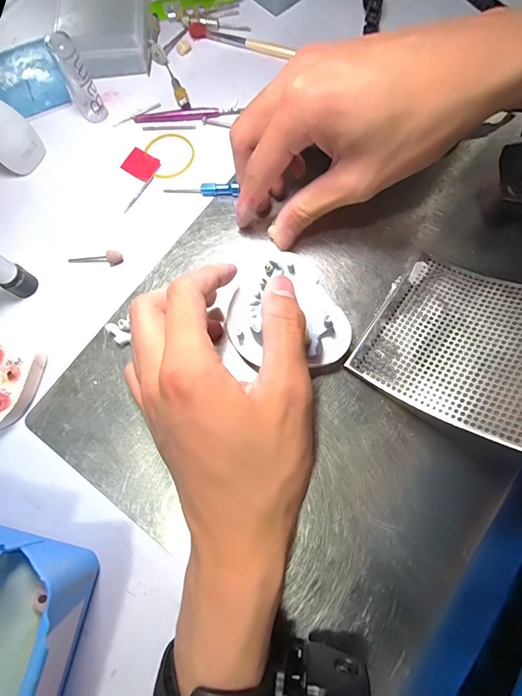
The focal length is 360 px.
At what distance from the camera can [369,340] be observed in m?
0.226

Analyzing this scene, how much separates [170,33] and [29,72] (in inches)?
5.05

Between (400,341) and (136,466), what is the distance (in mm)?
180

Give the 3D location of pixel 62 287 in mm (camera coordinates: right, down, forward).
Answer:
(-143, -43, 259)

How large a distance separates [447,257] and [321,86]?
0.140 meters

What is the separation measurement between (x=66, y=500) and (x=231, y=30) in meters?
0.396

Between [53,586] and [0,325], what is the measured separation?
18.1 cm

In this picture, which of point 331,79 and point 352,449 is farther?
point 352,449

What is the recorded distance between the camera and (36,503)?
0.709ft

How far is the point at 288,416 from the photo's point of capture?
159 mm

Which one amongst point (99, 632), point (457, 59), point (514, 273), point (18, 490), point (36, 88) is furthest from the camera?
point (36, 88)

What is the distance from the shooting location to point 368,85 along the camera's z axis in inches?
6.54

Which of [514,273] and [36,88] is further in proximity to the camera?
[36,88]

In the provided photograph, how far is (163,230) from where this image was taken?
0.267 m

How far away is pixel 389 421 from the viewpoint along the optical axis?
220mm

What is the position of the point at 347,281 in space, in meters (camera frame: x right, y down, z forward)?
(0.058, -0.045, 0.243)

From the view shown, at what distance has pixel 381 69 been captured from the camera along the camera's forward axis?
0.166 metres

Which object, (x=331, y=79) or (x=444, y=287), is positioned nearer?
(x=331, y=79)

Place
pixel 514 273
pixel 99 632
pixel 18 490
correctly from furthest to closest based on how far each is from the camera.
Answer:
1. pixel 514 273
2. pixel 18 490
3. pixel 99 632

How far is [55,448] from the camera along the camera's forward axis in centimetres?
22.7

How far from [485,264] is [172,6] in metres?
0.349

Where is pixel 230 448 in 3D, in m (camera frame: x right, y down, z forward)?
(-0.013, 0.043, 0.154)

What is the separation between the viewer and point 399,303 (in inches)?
9.14
